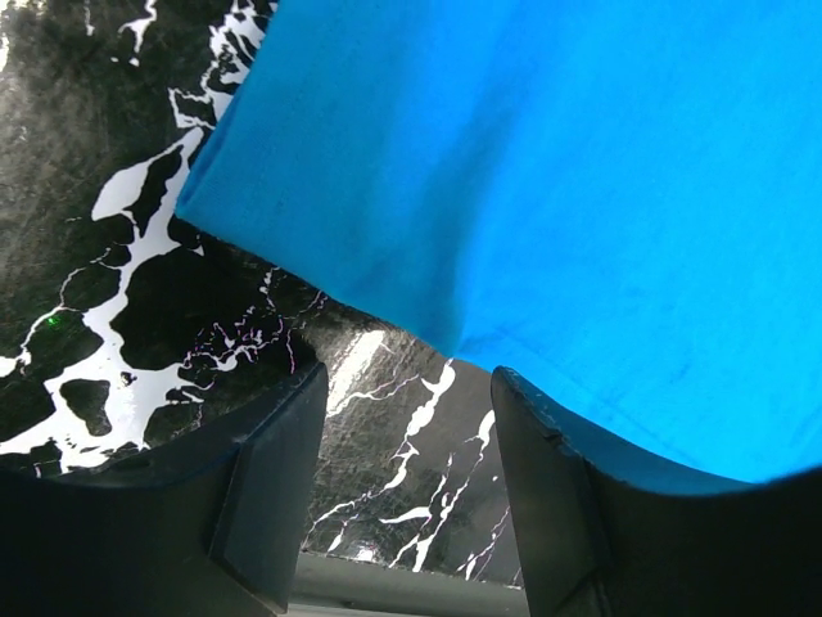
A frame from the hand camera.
distance left right from fingers to the cloth @ (569, 192)? In cm, please.
=> 5.5 cm to the right
Along the direction of approach, how far does the cloth @ (569, 192) lie ahead of the tips? In cm, please.
=> about 5.9 cm
